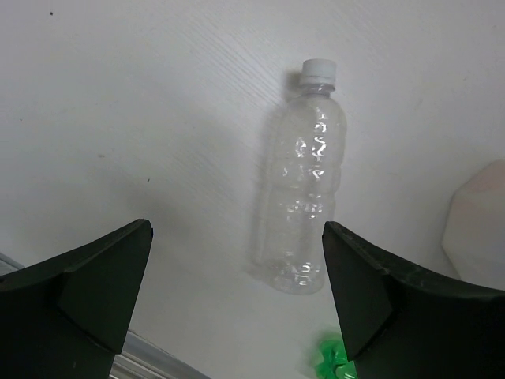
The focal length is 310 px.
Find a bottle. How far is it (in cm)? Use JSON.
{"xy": [305, 159], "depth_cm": 31.9}
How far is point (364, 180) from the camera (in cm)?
33.2
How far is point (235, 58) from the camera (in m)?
0.29
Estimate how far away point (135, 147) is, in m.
0.29
